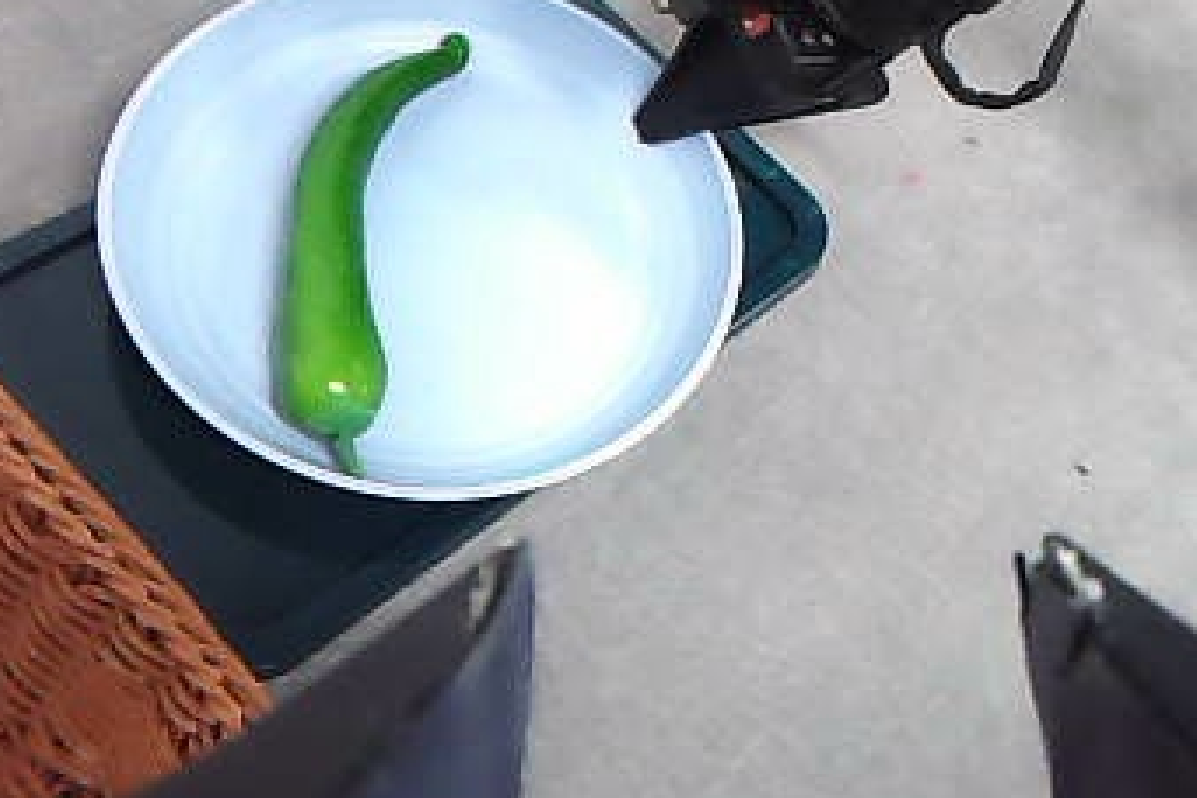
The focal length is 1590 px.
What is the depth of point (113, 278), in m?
0.467
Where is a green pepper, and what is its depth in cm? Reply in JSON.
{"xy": [327, 323], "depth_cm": 48.5}
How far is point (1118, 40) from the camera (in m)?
0.702
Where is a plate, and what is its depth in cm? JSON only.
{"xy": [554, 253], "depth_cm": 55.2}
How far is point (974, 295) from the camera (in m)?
0.597
